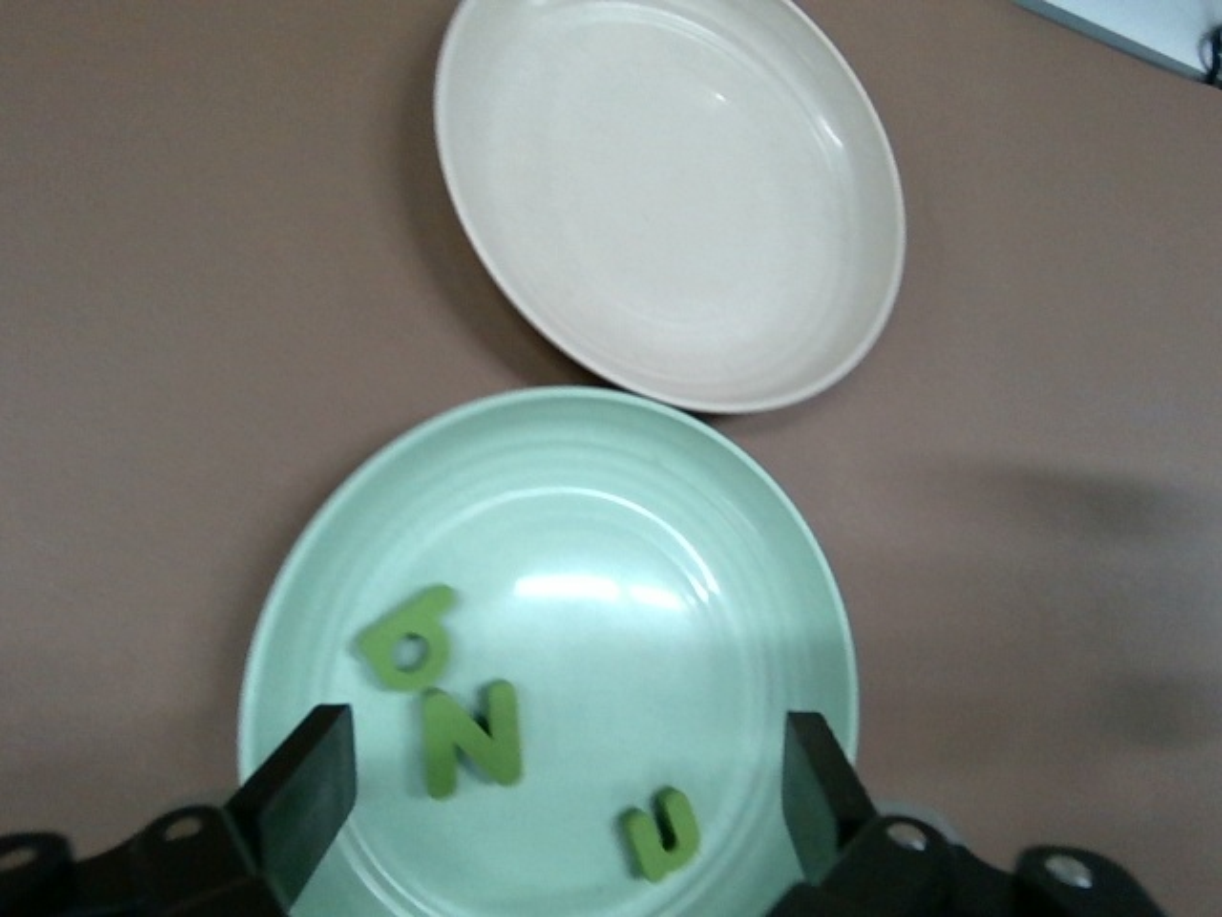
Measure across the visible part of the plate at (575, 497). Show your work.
Actual size ≈ 19.7 cm
Opposite edges: (249, 652), (854, 652)
Apparent size = 854 − 249 = 605 px
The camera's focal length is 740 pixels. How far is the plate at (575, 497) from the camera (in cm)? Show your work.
Distance from the camera = focal length × actual size / apparent size = 740 × 19.7 / 605 = 24.1 cm
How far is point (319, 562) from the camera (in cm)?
21.0
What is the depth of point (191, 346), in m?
0.227
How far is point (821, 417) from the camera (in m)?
0.313
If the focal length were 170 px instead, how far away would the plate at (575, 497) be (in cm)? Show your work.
Distance from the camera = focal length × actual size / apparent size = 170 × 19.7 / 605 = 5.5 cm
